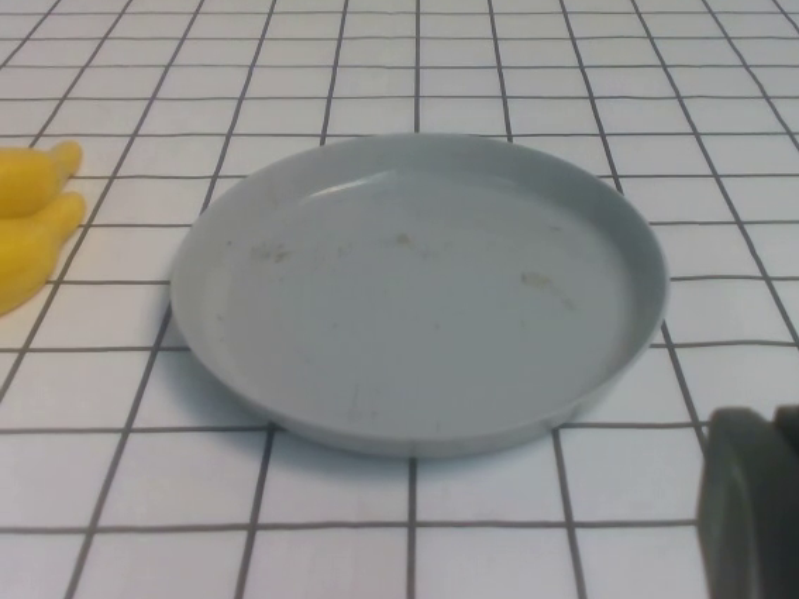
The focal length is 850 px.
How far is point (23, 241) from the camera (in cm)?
34.4
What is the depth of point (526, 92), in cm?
49.7
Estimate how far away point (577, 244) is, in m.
0.38
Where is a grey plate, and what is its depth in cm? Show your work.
Position in the image: (427, 296)
Endpoints: (172, 295), (665, 295)
Size in the image = 665 - 172 = 493 px
Physical size ~ 18.9 cm
Depth = focal length * physical size / size in the image = 850 * 18.9 / 493 = 32.6 cm
